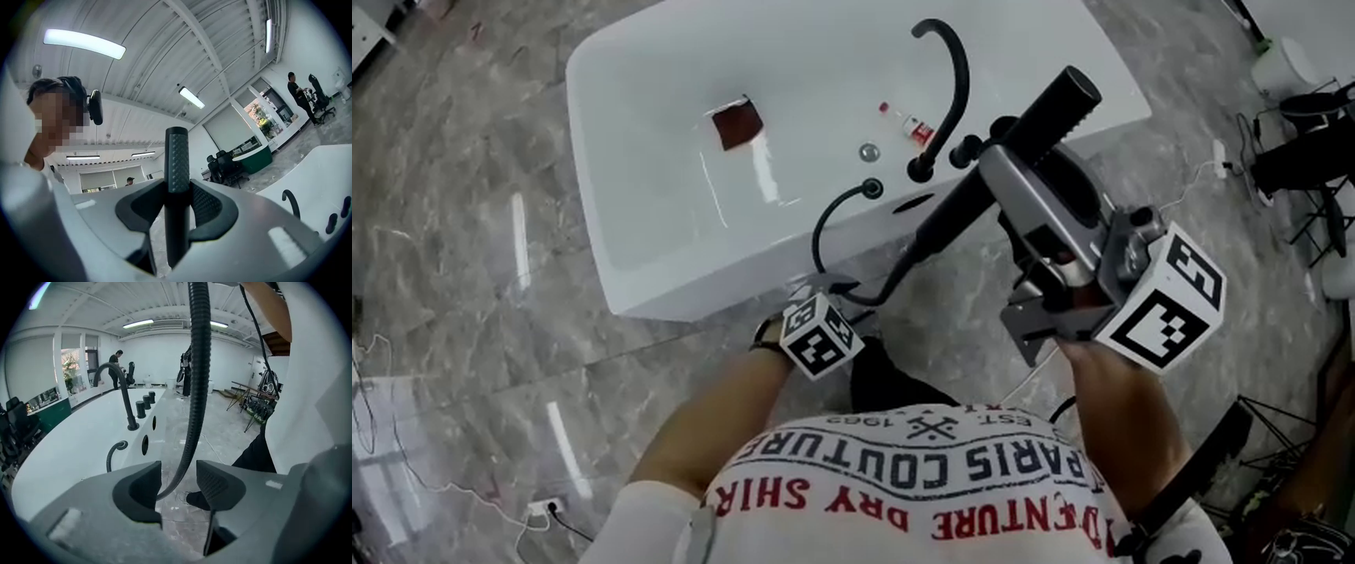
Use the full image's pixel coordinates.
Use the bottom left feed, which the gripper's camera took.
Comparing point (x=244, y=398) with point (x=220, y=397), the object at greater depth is point (x=220, y=397).
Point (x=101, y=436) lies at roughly 2 feet from the camera.
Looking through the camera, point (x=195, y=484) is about 2 feet away.
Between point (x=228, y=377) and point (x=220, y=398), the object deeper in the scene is point (x=228, y=377).
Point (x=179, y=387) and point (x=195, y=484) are 12 feet apart.
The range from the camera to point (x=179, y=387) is 12 feet.
